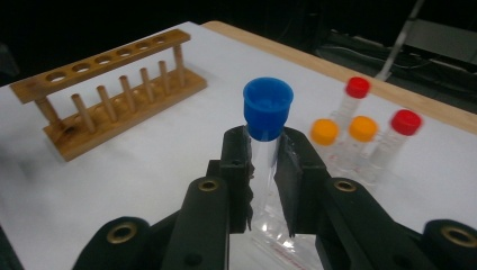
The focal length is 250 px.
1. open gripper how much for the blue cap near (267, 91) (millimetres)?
12 millimetres
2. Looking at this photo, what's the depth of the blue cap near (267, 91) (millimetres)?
69 millimetres
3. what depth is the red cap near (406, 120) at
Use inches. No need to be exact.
7 inches
